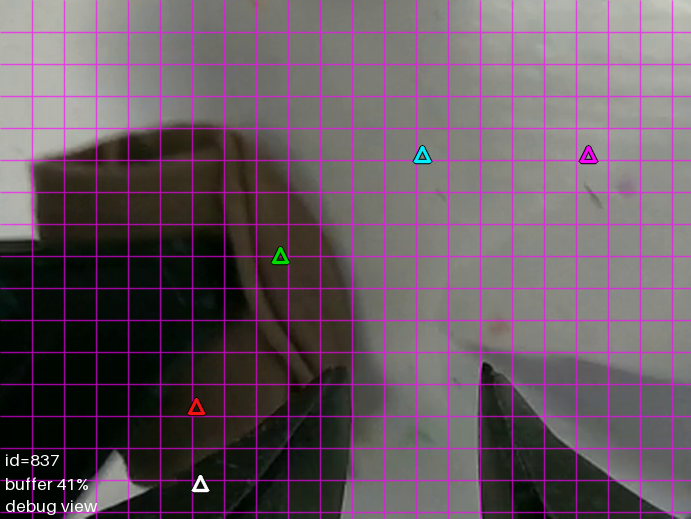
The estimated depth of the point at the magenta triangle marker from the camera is 132 millimetres.
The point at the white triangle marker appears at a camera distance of 91 millimetres.
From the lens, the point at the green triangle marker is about 174 millimetres away.
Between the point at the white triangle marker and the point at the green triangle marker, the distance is 87 millimetres.
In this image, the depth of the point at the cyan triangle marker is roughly 156 millimetres.
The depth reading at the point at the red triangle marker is 172 millimetres.
